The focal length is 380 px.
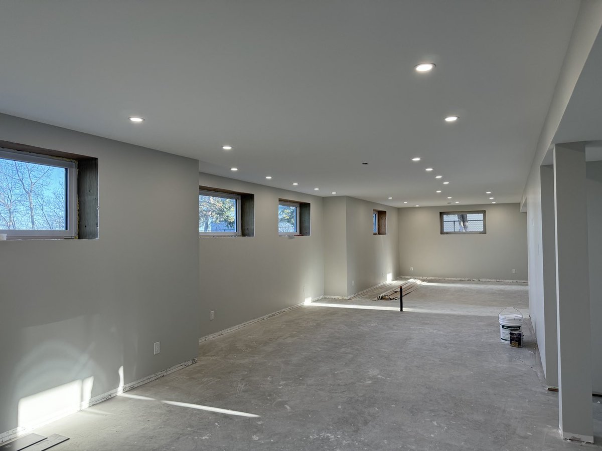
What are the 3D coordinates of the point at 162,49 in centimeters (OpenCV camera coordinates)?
(-66, -85, 183)

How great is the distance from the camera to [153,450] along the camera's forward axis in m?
2.60

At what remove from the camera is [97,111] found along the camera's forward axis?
108 inches

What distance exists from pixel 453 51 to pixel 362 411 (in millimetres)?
2754

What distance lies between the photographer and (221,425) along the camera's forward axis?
295 cm

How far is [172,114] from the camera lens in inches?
111

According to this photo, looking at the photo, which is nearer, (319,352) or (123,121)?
(123,121)

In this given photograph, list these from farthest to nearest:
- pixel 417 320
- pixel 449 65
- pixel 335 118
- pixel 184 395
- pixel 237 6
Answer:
pixel 417 320 > pixel 184 395 > pixel 335 118 > pixel 449 65 > pixel 237 6

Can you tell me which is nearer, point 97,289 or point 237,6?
point 237,6

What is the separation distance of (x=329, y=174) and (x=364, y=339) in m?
2.44

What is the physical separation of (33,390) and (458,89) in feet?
12.1

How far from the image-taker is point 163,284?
407cm

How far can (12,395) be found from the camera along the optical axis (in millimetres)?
2742

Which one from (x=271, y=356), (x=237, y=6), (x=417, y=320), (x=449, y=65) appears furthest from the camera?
(x=417, y=320)

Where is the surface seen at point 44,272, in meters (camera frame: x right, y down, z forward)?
(-2.01, 0.37, 2.99)

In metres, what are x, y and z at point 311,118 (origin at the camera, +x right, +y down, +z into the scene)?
(0.08, -0.83, 2.97)

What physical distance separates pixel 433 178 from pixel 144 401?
512 centimetres

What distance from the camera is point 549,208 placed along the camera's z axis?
140 inches

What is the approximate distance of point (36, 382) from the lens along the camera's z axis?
2889mm

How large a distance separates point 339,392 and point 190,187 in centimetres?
275

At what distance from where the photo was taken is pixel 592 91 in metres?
1.72

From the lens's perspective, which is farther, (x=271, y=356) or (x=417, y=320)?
(x=417, y=320)

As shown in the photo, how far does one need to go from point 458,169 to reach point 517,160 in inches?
29.5
